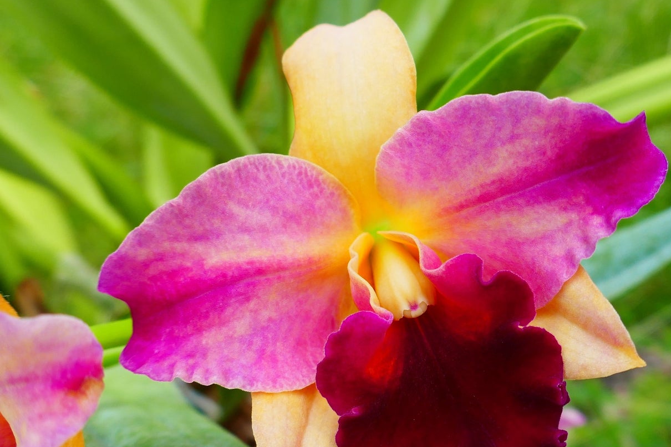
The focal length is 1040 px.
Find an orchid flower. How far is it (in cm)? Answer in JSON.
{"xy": [396, 280], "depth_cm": 21.1}
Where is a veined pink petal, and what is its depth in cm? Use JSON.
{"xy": [518, 180], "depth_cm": 20.5}
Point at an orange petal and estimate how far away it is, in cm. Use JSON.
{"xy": [351, 98], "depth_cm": 21.6}
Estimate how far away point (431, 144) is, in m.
0.202
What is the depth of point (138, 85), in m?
0.310
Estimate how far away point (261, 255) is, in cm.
20.4
